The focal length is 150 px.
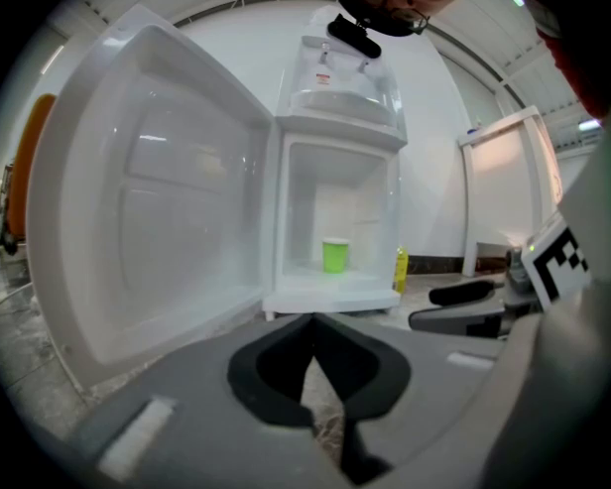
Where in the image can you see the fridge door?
(151, 206)

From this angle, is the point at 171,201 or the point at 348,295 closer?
the point at 171,201

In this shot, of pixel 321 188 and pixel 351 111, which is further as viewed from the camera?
pixel 321 188

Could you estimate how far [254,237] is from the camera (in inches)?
9.62

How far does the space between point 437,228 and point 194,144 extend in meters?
0.966

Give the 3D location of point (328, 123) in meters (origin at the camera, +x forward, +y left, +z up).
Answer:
(0.246, -0.046, 0.241)

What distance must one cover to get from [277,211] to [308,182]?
0.217m

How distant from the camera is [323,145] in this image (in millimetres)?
287

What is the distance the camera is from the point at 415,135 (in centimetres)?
58.4

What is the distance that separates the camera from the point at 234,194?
21.8 cm

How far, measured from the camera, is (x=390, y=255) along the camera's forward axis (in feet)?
1.029

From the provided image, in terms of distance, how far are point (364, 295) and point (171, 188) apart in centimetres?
37.0

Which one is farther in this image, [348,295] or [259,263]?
[348,295]

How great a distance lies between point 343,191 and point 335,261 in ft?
0.791

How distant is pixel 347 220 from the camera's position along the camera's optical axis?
465 millimetres

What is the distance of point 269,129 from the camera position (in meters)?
0.230

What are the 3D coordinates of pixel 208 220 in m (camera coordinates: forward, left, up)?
(0.186, 0.135, 0.033)

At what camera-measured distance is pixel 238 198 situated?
0.737 feet
